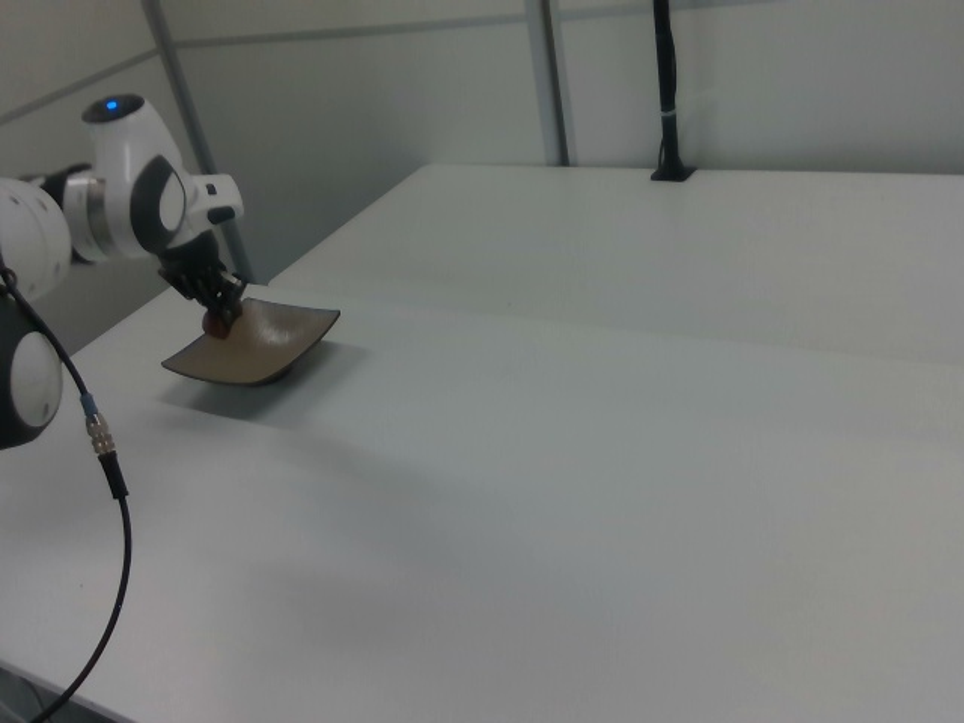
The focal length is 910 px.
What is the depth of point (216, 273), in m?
1.18
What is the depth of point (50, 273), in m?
0.77
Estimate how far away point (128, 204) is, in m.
0.96
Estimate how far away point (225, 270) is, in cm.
119.5
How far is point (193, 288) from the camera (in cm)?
122.0
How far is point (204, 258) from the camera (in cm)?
115.7
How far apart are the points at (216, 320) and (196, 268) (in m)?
0.14
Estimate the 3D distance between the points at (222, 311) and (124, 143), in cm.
31.7
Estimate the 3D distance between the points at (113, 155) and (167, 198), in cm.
6.9
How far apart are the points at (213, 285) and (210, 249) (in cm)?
6.1
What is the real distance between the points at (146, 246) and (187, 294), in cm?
26.3
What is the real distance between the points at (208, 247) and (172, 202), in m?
0.15
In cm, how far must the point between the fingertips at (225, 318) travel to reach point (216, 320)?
1.3
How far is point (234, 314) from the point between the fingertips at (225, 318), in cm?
2.7
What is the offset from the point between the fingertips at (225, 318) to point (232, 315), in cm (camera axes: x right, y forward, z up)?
1.6, -2.1, 0.3
